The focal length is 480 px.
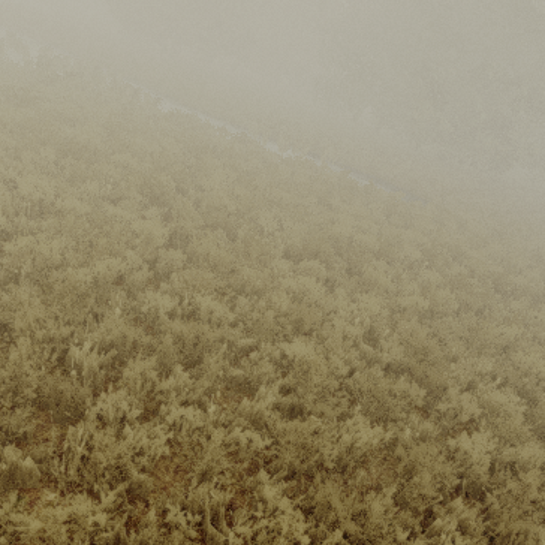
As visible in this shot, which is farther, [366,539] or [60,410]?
[60,410]

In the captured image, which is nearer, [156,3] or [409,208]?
[409,208]

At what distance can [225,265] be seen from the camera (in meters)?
7.55

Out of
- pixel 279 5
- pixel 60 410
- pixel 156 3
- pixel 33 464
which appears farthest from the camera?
pixel 279 5

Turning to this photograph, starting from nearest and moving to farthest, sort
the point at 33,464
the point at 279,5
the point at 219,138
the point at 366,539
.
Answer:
the point at 33,464, the point at 366,539, the point at 219,138, the point at 279,5

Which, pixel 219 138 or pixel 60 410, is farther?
pixel 219 138

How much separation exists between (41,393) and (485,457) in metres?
4.64

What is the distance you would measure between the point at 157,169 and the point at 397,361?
722 cm

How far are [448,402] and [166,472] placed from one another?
3913 millimetres

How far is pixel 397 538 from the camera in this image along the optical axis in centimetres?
373

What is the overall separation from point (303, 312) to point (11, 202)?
4.86m

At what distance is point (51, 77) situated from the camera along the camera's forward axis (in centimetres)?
1759

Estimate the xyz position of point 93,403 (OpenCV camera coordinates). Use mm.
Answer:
(-1720, 1274, 4456)

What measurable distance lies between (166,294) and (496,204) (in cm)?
2212

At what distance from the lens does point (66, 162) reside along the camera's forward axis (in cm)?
962

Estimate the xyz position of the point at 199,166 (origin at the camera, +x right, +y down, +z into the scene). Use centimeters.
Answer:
(-199, -277, 1376)

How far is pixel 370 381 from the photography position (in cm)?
572

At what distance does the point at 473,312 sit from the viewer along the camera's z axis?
10003 mm

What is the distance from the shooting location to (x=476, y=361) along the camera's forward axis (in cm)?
758

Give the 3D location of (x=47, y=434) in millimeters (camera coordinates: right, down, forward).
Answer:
(-2056, 1492, 4181)
